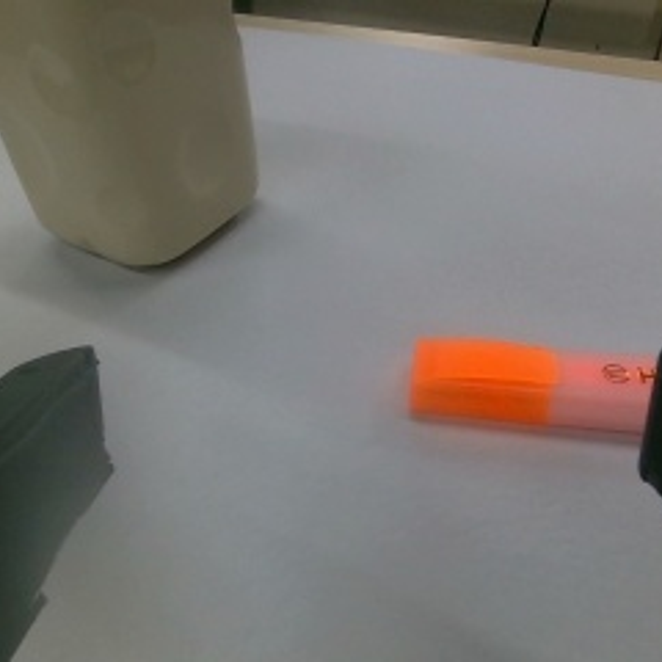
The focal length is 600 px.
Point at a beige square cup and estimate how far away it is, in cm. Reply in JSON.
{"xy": [111, 125], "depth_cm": 19.7}
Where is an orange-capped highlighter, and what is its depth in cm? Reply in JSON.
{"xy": [484, 382], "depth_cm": 17.1}
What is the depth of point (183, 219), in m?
0.23
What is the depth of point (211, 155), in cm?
23.0
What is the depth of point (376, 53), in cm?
42.7
